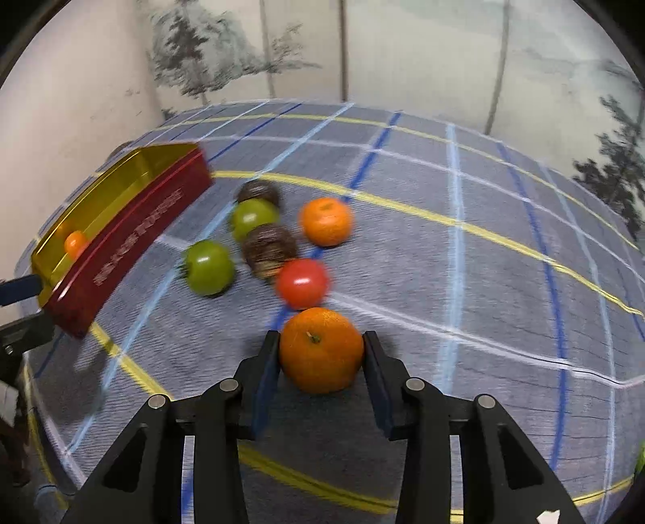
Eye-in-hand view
range to pixel (318,438) (inches):
4
proximity winner pixel (303,161) vs pixel (367,343):
pixel (367,343)
nearer item, pixel (450,423) vs pixel (298,113):
pixel (450,423)
Euclidean distance pixel (400,419) to pixel (298,113) (inches):
19
